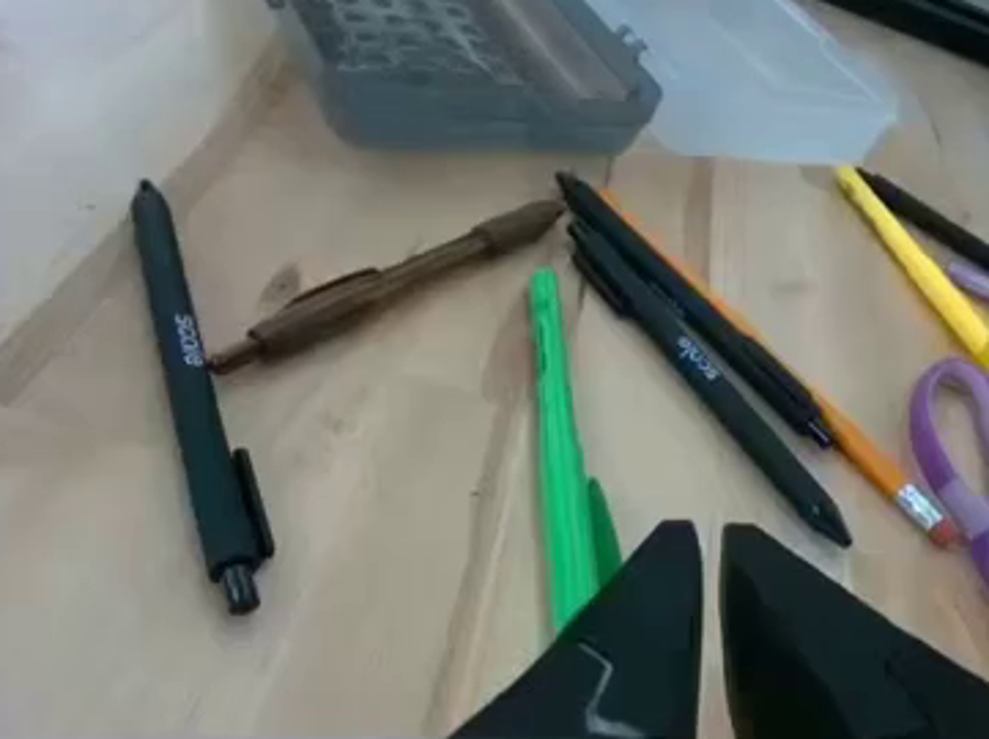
Which is closer to the manipulator's fingertips, the orange pencil or the green pen at (x=582, y=537)?
It would be the green pen.
How far must I translate sideways so my jaws align with the black pen at (x=617, y=286)?
For the black pen at (x=617, y=286): 0.015 m left.
Is the brown pen at (x=321, y=313) leftward or rightward of the gripper?
Pretty sure it's left.
What forward distance along the approach axis separates the fingertips from the brown pen at (x=321, y=313)?
0.138 m ahead.
Estimate depth: the black pen at (x=617, y=286).
0.290 m from the camera.
